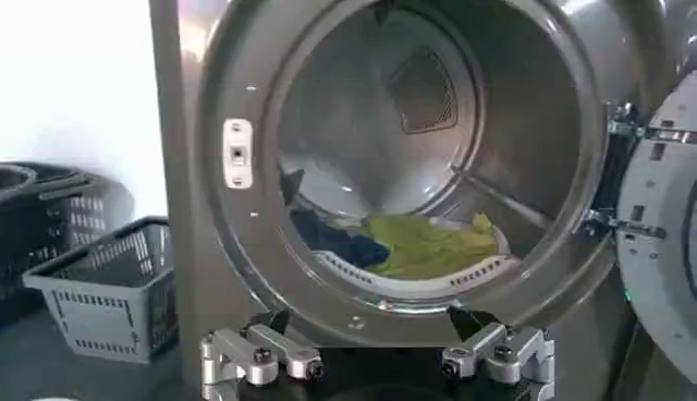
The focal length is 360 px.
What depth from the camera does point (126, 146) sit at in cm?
52.5

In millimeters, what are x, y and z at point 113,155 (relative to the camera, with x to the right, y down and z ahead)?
(-350, -74, 530)

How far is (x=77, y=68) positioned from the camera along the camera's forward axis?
495 millimetres

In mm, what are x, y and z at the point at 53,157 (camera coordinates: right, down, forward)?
(-445, -72, 537)

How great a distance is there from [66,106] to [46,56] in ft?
0.221

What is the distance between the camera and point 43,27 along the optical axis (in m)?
0.481

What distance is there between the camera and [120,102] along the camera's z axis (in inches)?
19.93

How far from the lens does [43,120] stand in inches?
20.50

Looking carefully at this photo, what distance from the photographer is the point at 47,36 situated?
0.484m

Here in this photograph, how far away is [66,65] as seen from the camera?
49.5cm

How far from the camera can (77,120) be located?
1.698ft

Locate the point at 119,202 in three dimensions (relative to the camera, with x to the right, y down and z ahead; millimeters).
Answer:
(-354, -5, 550)

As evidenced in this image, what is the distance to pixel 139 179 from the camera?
53.8 cm
